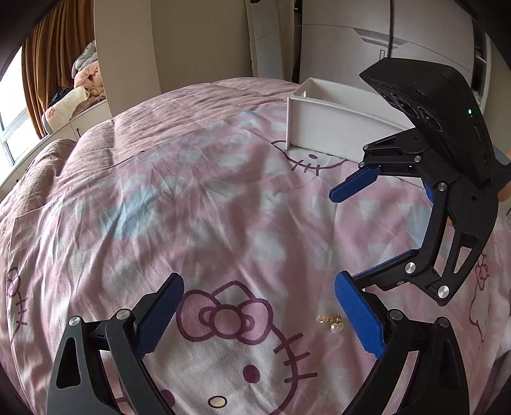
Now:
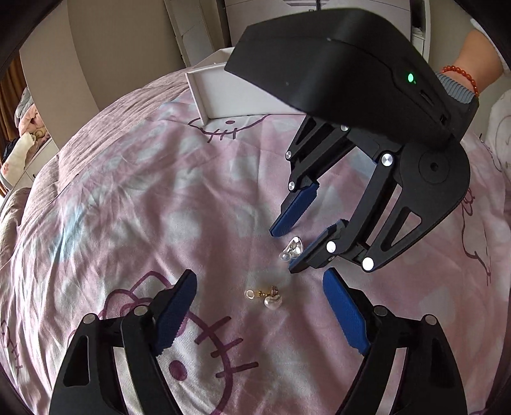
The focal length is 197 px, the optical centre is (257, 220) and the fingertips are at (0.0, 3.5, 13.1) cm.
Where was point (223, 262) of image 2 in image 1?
[302, 287]
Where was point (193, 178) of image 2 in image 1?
[278, 203]
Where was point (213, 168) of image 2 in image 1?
[297, 199]
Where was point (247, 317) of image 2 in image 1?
[315, 336]
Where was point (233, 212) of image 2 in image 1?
[312, 245]
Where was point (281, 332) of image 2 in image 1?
[337, 352]
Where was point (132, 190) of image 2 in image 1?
[215, 193]
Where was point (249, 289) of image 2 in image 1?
[320, 314]
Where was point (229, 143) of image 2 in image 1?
[312, 178]
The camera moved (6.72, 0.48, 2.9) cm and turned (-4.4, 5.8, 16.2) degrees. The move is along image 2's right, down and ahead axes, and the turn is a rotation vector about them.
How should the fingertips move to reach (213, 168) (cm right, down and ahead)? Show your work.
Same point in image 1: (297, 199)
Lens distortion: small
Corrected for the turn = (297, 199) rotated by (4.4, -5.8, -16.2) degrees = (268, 177)
Disparity in x = 268 − 213 = 55 px
Pixels from centre = 268 − 257 = 11 px
Depth = (focal length × move right − pixels from centre × move ahead) ÷ disparity = (197 × 6.72 − 11 × 2.9) ÷ 55 = (1323.84 − 31.9) ÷ 55 = 1291.94 ÷ 55 = 23.5 cm
Right of the camera ≈ -5.5 cm
Down from the camera ≈ -6.5 cm
Offset = (right, down, depth) − fingertips = (-5.5, -6.5, 23.5) − (0.0, 3.5, 13.1) = (-5.5, -10.0, 10.4) cm
If I closed now, would that point be between the fingertips? no
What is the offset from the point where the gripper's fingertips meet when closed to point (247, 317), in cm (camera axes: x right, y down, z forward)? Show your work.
Same point in image 1: (315, 336)
Lens distortion: too large to triangulate
Depth by eye ≈ 12.7 cm
Right of the camera ≈ -0.7 cm
Down from the camera ≈ 6.8 cm
Offset = (right, down, depth) − fingertips = (-0.7, 6.8, 12.7) − (0.0, 3.5, 13.1) = (-0.7, 3.3, -0.4) cm
If I closed now, would that point be between the fingertips? no
